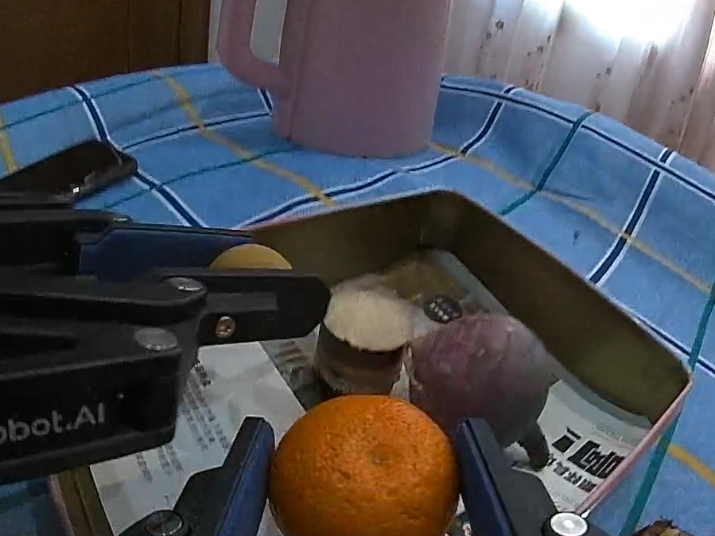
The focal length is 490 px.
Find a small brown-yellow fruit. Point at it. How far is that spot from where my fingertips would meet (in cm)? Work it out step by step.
Where the fingertips would meet: pixel (365, 438), depth ~ 12.9 cm
Small brown-yellow fruit: pixel (246, 256), depth ~ 13.5 cm
Forward = object depth - fingertip depth = 13.5 - 12.9 = 0.6 cm
Right of the fingertips ~ -3.3 cm
Down from the fingertips ~ -5.0 cm
Total distance = sqrt(forward**2 + right**2 + down**2) = sqrt(0.6**2 + (-3.3)**2 + (-5.0)**2) = 6.0 cm
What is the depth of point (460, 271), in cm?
24.3
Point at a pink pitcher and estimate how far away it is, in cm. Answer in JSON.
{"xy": [353, 84], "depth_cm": 33.3}
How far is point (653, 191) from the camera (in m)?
0.316
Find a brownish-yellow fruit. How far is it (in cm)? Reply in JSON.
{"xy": [362, 493], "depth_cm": 9.7}
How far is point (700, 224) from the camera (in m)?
0.293
